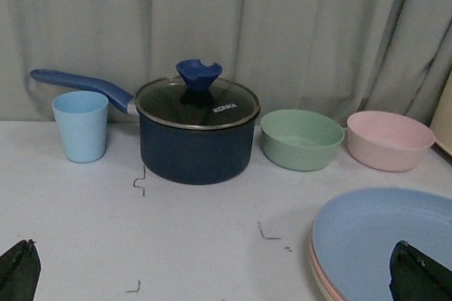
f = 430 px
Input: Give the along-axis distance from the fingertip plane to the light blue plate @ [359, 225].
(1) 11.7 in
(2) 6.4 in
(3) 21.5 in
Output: 1
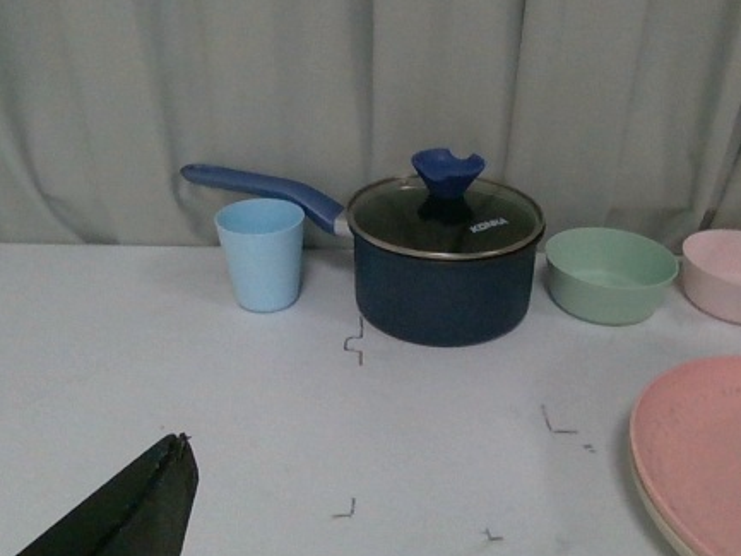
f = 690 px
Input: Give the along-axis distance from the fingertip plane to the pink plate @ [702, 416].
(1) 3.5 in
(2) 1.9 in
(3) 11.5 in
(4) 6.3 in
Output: 3
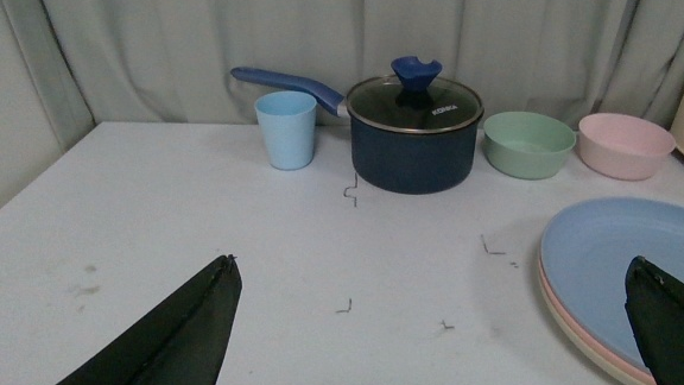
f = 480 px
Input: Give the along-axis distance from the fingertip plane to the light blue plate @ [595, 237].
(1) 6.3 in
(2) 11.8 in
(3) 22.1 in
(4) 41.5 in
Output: 2
